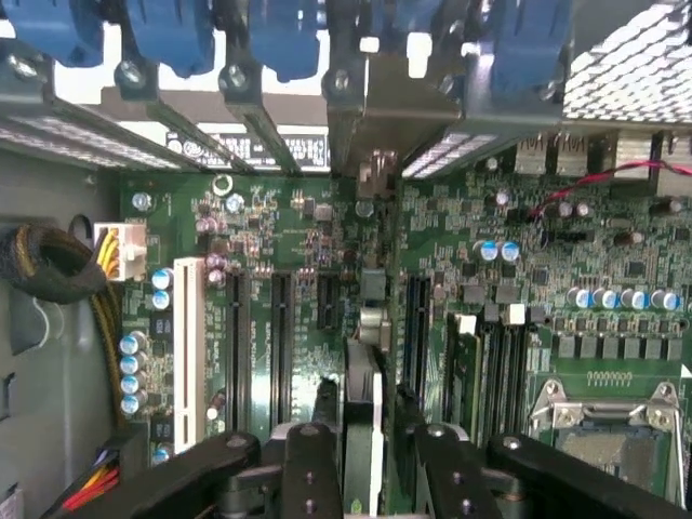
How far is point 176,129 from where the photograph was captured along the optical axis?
110 millimetres

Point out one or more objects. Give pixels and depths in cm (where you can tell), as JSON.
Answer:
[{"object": "gpu", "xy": [364, 443]}, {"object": "processor socket", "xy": [607, 431], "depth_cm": 20.3}]

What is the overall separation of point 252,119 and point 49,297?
9.5cm

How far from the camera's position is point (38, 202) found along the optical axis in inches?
5.85

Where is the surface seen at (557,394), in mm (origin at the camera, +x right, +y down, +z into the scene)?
(102, 62, 203)

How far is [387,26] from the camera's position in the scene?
0.078 meters

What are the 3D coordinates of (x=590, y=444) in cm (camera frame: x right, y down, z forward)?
(11.9, 8.7, 20.3)

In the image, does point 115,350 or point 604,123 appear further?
point 115,350

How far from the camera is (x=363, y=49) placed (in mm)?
81

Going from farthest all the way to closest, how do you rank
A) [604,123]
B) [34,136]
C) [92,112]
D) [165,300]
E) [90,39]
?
[165,300] > [604,123] > [34,136] > [92,112] > [90,39]

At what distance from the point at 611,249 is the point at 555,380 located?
6.7 centimetres

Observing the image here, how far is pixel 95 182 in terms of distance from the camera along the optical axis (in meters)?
0.182

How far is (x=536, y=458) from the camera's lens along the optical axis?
3.68 inches

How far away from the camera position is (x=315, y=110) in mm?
93

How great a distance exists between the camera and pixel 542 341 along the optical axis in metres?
0.201

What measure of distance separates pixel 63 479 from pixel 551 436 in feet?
0.704

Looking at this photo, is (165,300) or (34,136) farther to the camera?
(165,300)

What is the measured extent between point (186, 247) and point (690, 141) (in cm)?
21.3
